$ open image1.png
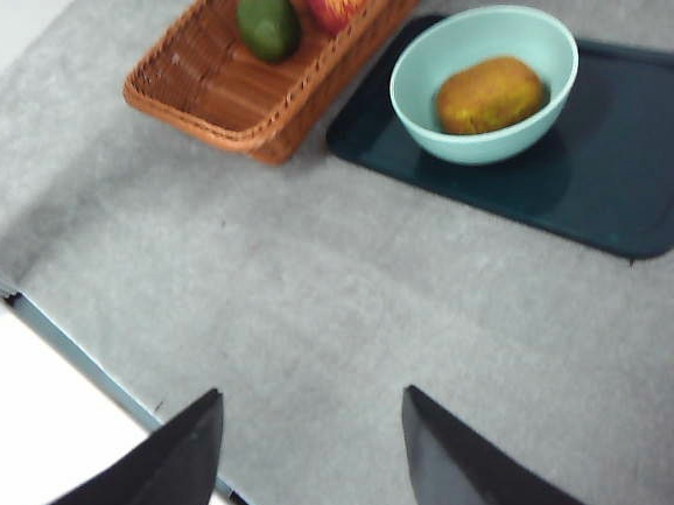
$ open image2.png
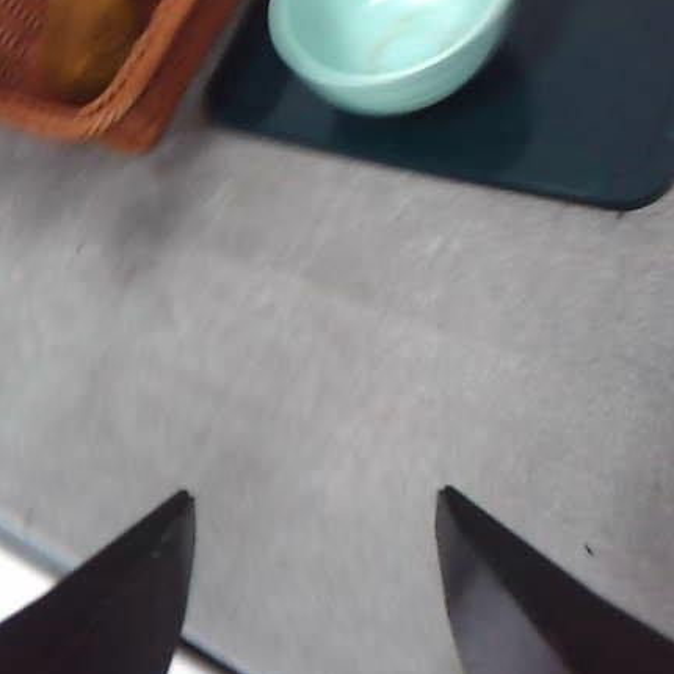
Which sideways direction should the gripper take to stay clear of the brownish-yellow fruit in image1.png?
left
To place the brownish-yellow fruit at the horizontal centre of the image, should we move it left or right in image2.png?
right
